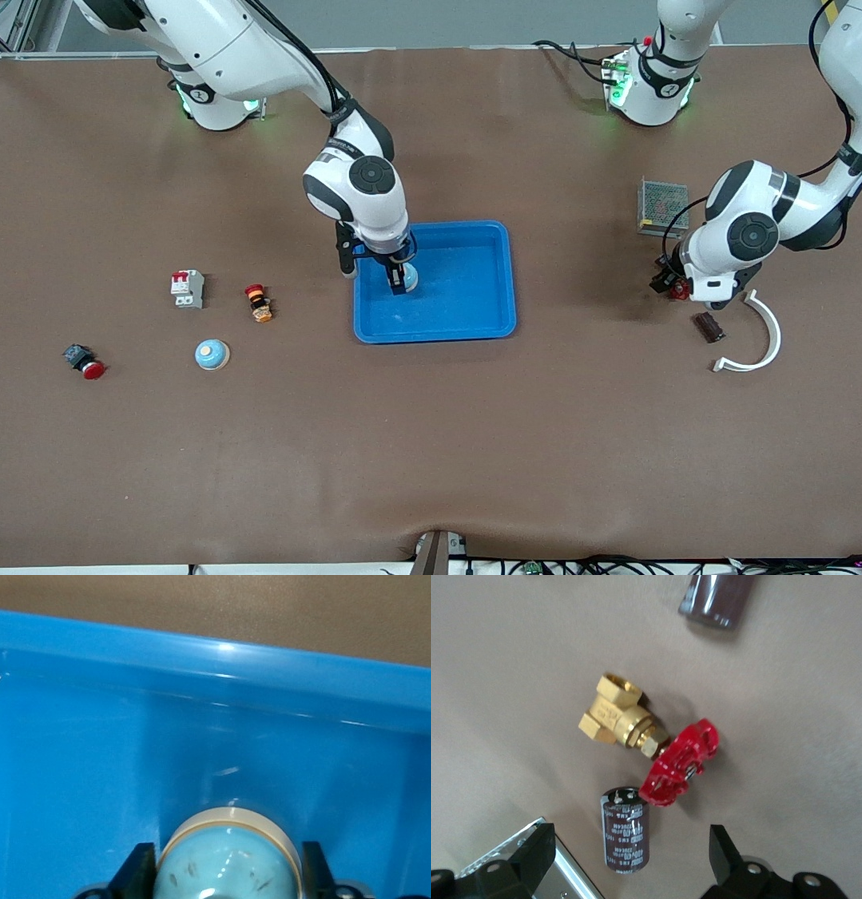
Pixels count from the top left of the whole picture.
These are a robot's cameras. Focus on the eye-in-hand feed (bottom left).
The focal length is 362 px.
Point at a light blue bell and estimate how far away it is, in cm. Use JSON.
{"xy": [229, 873], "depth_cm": 12.3}
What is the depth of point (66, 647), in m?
0.131
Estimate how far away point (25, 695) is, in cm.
16.6
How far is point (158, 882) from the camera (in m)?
0.137
